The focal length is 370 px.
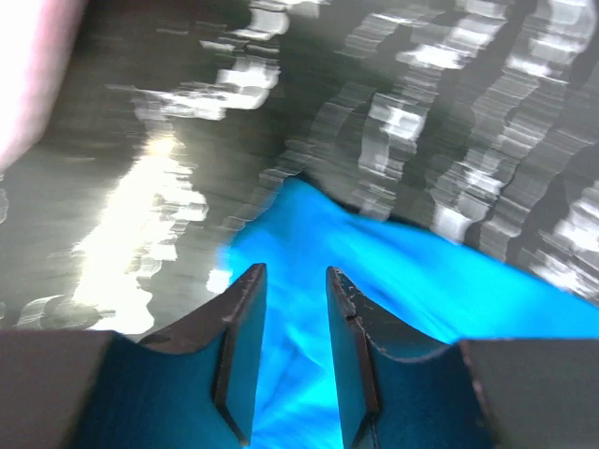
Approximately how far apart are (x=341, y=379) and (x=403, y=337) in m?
0.05

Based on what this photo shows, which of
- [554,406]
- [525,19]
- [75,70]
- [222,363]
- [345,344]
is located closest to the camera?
[554,406]

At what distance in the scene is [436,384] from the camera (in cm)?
4.5

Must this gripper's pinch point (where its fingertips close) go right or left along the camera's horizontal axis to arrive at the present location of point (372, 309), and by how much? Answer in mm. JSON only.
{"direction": "right", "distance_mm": 21}

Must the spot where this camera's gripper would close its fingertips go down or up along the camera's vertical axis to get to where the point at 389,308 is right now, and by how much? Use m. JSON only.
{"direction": "down", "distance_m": 0.033}

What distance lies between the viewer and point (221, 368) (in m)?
0.07

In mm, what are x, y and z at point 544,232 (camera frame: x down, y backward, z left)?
(3, -250, -169)

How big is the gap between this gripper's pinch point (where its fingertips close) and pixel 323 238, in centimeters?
7.0

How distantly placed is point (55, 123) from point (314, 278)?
0.16 meters

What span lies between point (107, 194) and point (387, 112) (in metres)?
0.16

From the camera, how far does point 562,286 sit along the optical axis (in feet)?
0.88

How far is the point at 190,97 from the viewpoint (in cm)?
18.9

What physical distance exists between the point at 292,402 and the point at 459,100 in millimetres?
215

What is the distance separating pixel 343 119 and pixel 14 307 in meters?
0.22

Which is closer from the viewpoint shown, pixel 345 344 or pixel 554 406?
pixel 554 406

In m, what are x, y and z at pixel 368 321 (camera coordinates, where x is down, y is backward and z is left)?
(0.023, -0.089, -0.016)

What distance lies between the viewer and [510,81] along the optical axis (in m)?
0.21

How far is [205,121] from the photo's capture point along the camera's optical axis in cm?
19.4

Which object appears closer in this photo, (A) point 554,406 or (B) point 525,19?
(A) point 554,406

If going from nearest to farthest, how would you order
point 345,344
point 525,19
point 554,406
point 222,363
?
point 554,406 < point 222,363 < point 345,344 < point 525,19

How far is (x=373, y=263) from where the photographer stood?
22.7 centimetres

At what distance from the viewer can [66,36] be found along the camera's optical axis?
172 mm

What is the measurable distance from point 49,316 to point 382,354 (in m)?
0.22

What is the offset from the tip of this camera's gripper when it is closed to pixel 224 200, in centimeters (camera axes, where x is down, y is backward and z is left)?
(-3.5, -5.9, 4.2)

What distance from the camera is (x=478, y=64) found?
0.682ft

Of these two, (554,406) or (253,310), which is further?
(253,310)

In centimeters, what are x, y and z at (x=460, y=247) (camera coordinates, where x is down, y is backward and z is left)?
(1.3, -24.2, -10.6)
